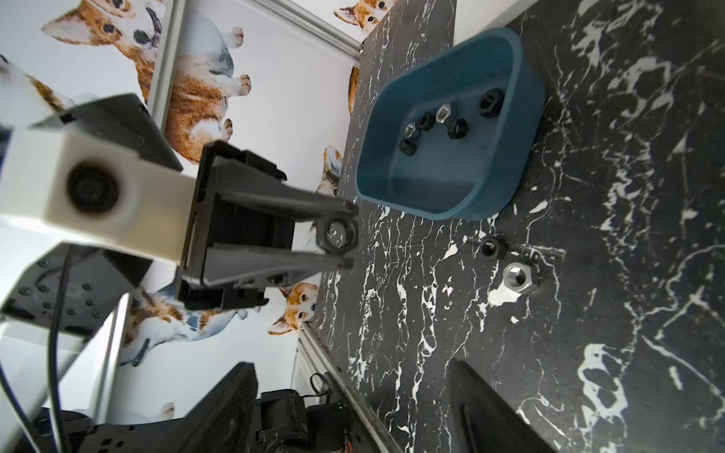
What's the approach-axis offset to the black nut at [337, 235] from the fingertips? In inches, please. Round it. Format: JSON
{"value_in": 3}
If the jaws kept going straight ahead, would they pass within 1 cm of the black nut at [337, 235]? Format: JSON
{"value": false}
